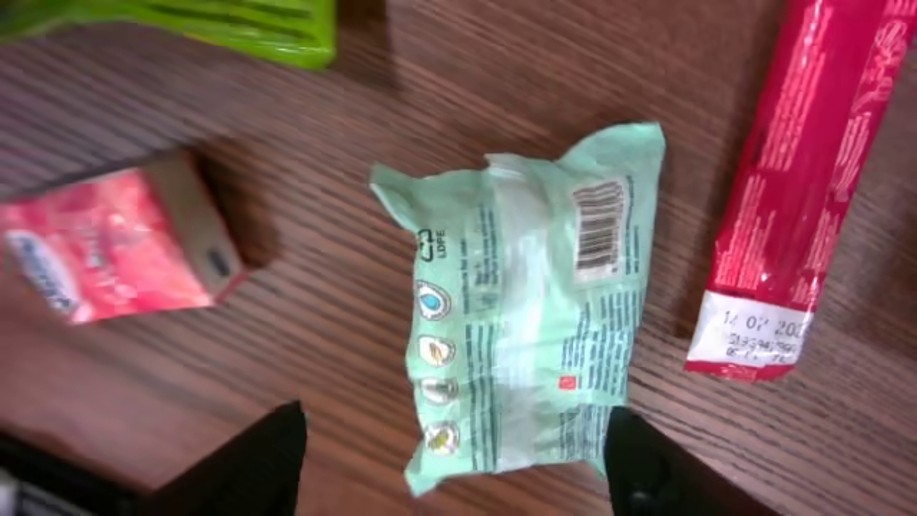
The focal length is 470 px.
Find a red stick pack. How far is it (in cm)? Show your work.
Location: (795, 172)
Edges: (739, 166), (850, 200)
Size in the image = √((850 − 739)² + (200 − 166)²) = 116 px
Actual size ≈ 3.1 cm
Depth = focal length × actual size / size in the image = 470 × 3.1 / 116 = 12.6 cm
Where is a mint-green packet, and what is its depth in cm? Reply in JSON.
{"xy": [523, 330], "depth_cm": 13.4}
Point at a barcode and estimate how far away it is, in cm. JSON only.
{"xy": [599, 225], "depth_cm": 13.2}
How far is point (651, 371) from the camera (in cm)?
17.3
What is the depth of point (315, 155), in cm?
16.4
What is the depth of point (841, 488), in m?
0.177
